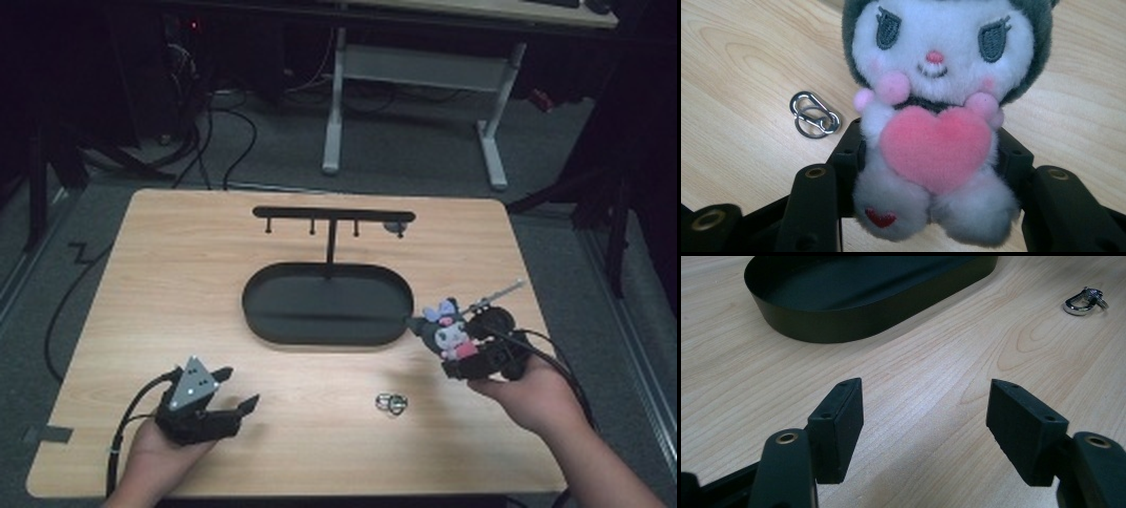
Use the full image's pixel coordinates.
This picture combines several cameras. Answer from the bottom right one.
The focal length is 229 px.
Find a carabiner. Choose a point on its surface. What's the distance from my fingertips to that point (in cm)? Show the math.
Where the fingertips would meet: at (923, 397), depth ~ 11.4 cm
Carabiner: at (1083, 301), depth ~ 23.2 cm
Ahead = object depth - fingertip depth = 23.2 - 11.4 = 11.8 cm
Right of the fingertips ~ 17.5 cm
Down from the fingertips ~ -9.0 cm
Distance = sqrt(ahead**2 + right**2 + down**2) = sqrt(11.8**2 + 17.5**2 + (-9.0)**2) = 22.9 cm
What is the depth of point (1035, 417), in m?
0.07
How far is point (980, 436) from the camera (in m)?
0.14
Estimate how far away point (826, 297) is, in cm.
22.4
